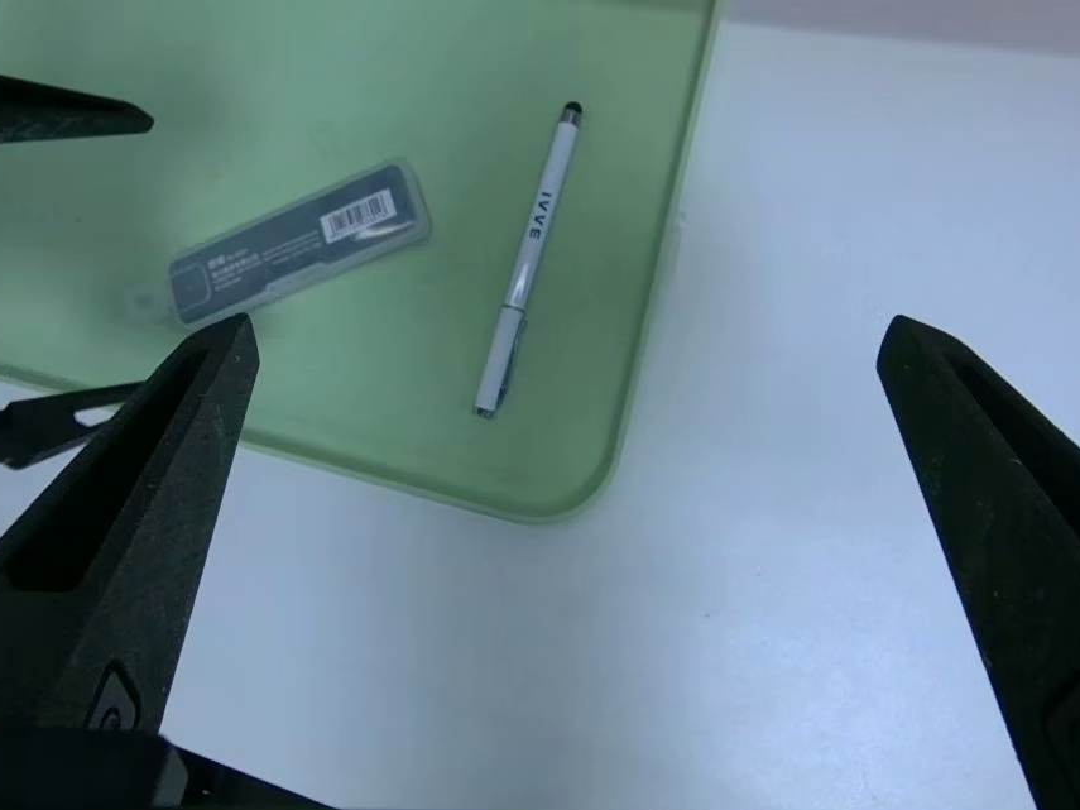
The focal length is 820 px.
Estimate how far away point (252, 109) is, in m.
0.395
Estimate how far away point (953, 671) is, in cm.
30.2
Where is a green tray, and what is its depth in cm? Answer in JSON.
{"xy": [327, 47], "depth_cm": 38.8}
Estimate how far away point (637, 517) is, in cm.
33.5
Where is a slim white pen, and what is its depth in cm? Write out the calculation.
Pixel: (513, 315)
Opposite edges: (484, 417), (574, 103)
Span in the image = sqrt((574 - 484)^2 + (417 - 103)^2) = 327 px
Physical span ≈ 14.0 cm
Distance = focal length * physical span / span in the image = 820 * 14.0 / 327 = 35.1 cm
